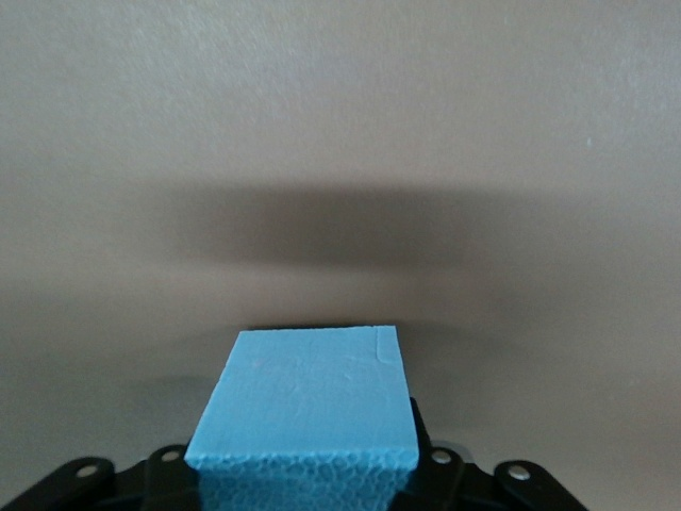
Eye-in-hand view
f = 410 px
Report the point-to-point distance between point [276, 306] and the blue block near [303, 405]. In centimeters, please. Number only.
5.0
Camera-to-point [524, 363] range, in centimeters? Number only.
18.2
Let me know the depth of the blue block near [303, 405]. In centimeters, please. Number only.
12.4
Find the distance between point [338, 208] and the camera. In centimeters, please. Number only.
15.3
